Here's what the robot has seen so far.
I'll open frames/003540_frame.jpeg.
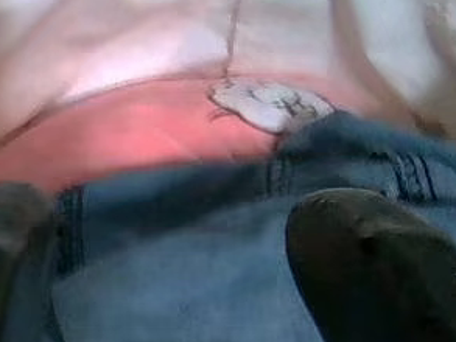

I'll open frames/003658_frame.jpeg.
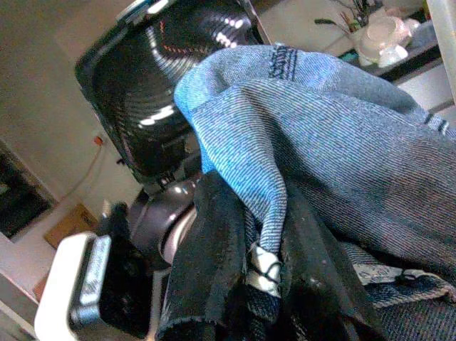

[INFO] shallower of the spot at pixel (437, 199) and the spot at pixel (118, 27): The spot at pixel (437, 199).
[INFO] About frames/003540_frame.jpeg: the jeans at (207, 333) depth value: 20 cm.
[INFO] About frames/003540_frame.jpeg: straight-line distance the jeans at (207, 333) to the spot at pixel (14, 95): 18 cm.
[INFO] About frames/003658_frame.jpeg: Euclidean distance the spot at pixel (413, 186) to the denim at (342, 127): 3 cm.
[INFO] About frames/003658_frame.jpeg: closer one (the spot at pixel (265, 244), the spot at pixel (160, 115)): The spot at pixel (265, 244).
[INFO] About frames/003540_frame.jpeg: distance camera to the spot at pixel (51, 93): 33 cm.
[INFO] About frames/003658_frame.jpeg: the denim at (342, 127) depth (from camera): 8 cm.
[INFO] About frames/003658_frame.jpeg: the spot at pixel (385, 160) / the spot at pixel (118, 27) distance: 81 cm.
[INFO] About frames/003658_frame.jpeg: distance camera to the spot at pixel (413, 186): 8 cm.
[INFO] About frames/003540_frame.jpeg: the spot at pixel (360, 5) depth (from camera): 31 cm.
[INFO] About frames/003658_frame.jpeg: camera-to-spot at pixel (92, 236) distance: 13 cm.
